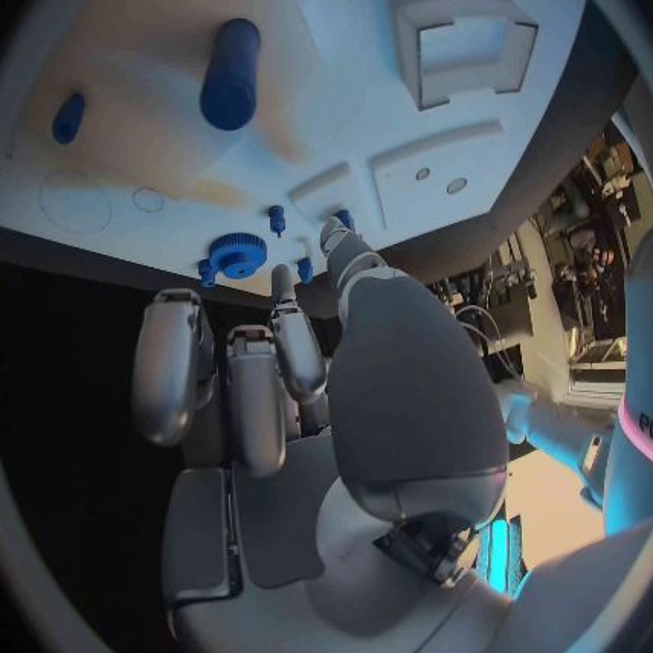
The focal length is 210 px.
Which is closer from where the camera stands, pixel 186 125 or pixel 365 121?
pixel 186 125

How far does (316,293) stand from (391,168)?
30.3cm

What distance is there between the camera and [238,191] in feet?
0.43

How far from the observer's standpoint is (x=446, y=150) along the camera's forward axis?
116mm

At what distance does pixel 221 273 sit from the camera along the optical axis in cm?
24.5

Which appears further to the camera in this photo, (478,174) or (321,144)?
(478,174)

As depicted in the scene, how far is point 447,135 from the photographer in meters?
0.11

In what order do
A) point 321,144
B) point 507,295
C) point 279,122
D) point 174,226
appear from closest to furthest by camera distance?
point 279,122 < point 321,144 < point 174,226 < point 507,295

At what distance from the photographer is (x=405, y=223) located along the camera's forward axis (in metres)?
0.22

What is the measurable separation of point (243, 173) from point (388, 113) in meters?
0.10

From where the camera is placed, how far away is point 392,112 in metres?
0.10

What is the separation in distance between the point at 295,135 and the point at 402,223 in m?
0.15

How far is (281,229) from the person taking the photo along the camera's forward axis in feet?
0.53

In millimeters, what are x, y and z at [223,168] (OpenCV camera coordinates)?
(-68, -81, 108)

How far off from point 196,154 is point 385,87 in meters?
0.11

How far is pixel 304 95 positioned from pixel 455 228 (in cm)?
29.1

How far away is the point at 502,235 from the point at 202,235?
1.744 ft

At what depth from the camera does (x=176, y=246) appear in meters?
0.16

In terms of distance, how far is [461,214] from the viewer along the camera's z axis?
0.711 ft

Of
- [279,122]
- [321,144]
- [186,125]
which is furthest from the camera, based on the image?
[321,144]

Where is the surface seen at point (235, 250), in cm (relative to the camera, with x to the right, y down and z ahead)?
(-8.8, -5.7, 18.1)

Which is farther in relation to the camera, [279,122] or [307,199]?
[307,199]

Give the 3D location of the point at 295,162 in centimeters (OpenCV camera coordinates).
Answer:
(-2.2, -8.9, 12.1)
